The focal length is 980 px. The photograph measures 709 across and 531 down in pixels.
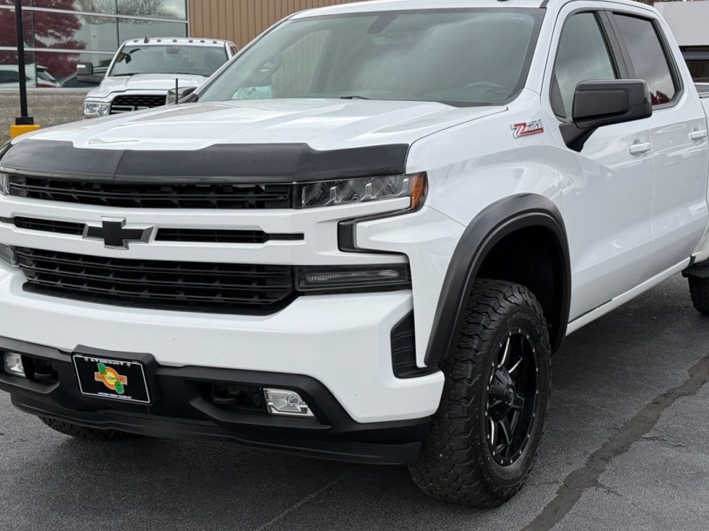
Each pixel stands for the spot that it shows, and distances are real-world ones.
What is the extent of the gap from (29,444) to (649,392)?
2.82 metres

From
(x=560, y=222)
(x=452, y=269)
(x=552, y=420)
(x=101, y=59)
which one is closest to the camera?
(x=452, y=269)

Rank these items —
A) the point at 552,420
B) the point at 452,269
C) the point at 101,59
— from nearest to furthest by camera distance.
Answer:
the point at 452,269 → the point at 552,420 → the point at 101,59

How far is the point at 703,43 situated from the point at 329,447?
5448 cm

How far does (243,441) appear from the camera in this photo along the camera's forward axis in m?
3.03

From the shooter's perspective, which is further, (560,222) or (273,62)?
(273,62)

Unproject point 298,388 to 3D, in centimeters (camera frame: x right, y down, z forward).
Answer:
(-16, 35, 283)

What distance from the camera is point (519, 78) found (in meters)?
3.88

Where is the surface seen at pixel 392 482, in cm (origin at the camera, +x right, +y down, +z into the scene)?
(14, 81, 368)

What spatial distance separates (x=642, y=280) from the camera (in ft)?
15.4

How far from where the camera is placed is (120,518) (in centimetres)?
341

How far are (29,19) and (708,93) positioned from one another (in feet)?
54.3

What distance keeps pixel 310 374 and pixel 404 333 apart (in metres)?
0.30

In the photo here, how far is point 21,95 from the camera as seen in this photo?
15.9 meters

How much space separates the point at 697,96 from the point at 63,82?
17.1m

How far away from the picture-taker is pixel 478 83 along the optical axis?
3.97 m

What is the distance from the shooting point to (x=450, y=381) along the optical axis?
3100mm

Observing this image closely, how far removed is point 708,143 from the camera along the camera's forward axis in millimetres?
5192

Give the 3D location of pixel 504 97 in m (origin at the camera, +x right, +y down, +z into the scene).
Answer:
(0.59, -0.65, 3.81)

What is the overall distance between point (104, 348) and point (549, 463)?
1.79 meters

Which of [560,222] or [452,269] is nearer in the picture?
[452,269]

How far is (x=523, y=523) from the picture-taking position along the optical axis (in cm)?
330

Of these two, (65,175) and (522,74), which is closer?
(65,175)
